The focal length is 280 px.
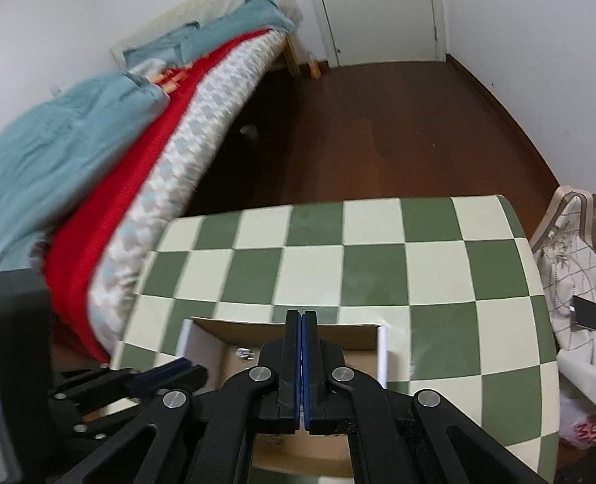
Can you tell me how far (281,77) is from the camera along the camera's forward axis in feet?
6.355

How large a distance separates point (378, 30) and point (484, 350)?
2.149 meters

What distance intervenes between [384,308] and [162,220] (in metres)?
0.444

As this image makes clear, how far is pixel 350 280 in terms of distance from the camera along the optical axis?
305 millimetres

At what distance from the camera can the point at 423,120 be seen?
117.4 cm

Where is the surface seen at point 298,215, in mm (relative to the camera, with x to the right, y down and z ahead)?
(1, -37, 383)

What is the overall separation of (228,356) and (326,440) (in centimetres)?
14.2

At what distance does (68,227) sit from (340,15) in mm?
2042

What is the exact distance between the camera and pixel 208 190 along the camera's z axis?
1.236 metres

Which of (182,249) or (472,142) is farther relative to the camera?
(472,142)

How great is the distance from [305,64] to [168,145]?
67.47 inches

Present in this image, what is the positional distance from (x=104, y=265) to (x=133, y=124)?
449 millimetres

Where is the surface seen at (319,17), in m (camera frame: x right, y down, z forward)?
(0.152, -1.621, 1.492)

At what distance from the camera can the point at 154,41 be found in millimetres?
1559

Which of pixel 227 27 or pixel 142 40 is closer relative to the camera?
pixel 227 27

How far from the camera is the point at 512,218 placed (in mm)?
288

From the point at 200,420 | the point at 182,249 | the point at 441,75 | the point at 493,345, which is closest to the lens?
the point at 200,420

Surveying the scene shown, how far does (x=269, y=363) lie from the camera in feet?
0.295

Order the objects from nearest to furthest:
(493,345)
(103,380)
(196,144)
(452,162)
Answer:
(103,380) → (493,345) → (196,144) → (452,162)

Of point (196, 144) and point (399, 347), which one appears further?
point (196, 144)

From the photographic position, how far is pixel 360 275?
0.305 metres

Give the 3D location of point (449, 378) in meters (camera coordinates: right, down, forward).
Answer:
(0.146, 0.131, 0.213)

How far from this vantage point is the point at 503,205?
305mm
